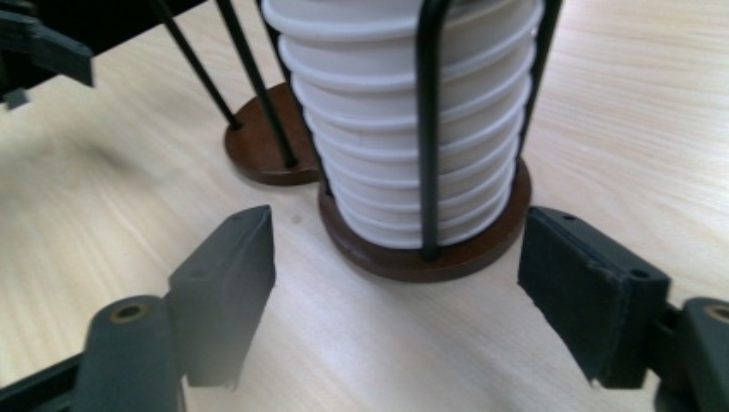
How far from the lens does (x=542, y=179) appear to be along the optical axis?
194 millimetres

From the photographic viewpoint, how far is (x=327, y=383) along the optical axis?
14.7 cm

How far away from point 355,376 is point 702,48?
293 mm

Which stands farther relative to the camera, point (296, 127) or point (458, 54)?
point (296, 127)

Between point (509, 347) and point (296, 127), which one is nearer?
point (509, 347)

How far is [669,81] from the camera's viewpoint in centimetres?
22.5

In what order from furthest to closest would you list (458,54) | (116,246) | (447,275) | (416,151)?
1. (116,246)
2. (447,275)
3. (416,151)
4. (458,54)

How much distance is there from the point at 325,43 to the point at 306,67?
0.015 metres

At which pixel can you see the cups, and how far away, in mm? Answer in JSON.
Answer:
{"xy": [404, 110], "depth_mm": 109}

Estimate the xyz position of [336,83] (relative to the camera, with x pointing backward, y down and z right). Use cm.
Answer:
(-10.7, -3.5, -0.8)

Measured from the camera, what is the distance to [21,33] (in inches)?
8.57

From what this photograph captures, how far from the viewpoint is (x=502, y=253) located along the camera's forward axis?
16.8 centimetres

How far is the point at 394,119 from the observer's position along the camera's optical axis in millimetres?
112

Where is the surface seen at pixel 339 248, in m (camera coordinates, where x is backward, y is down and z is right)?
(-0.182, 0.021, -0.012)

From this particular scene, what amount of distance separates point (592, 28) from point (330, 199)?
9.60 inches

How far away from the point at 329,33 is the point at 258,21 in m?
0.365

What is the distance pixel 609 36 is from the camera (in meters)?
0.268

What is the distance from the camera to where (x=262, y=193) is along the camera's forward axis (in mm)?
225
